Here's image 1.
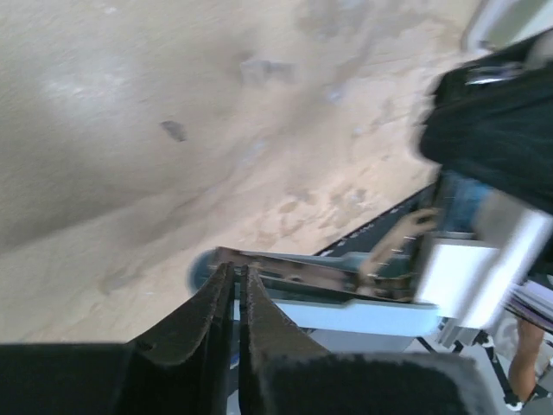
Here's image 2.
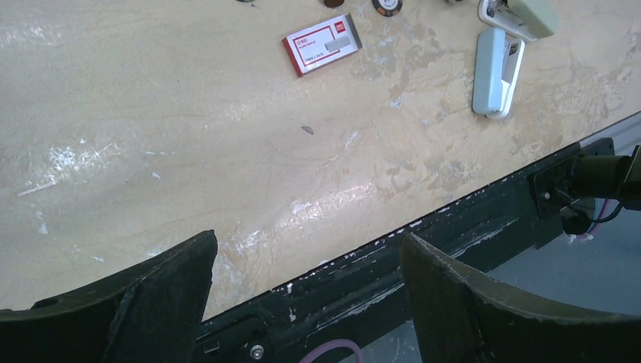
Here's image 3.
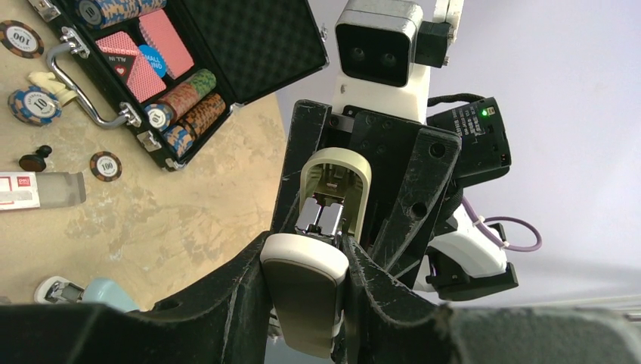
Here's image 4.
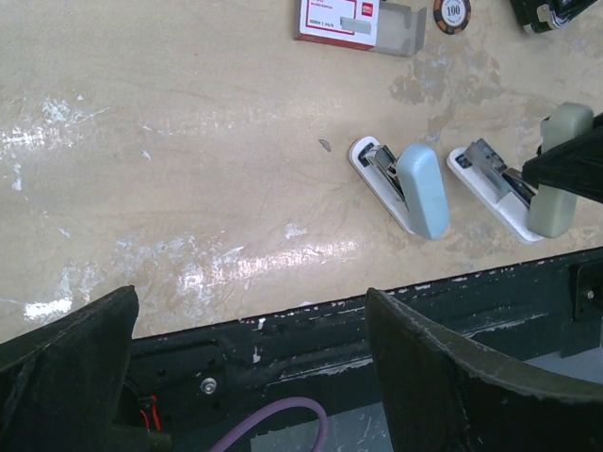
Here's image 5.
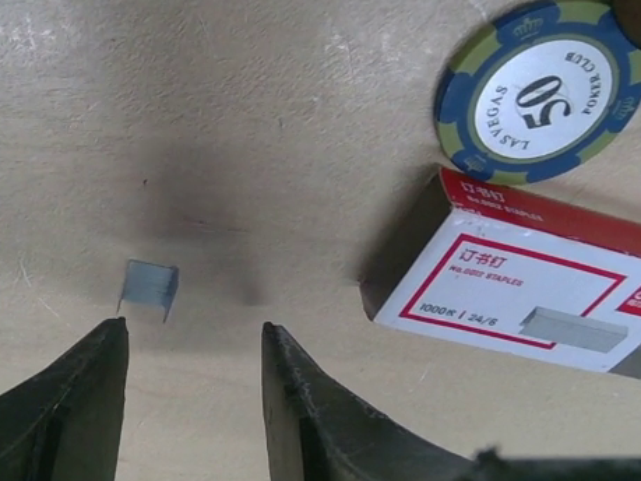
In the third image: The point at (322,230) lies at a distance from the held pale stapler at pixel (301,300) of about 27 millimeters.
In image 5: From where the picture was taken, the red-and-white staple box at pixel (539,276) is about 140 millimeters away.
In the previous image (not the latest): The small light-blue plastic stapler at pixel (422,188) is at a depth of 312 millimeters.
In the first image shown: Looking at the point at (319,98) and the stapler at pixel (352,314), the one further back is the point at (319,98).
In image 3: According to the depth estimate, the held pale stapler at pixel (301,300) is 119 millimeters from the camera.
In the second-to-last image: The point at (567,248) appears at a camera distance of 485 millimeters.
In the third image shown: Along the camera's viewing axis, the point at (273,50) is 610 millimeters out.
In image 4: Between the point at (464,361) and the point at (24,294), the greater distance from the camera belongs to the point at (24,294).
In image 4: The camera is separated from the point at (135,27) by 281 millimeters.
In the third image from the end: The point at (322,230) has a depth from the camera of 124 millimeters.
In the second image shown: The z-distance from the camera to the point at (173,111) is 281 millimeters.
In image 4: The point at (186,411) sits 329 millimeters from the camera.
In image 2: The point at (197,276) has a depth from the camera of 124 millimeters.
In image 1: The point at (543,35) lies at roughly 108 millimeters from the camera.
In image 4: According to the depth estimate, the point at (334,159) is 356 millimeters from the camera.
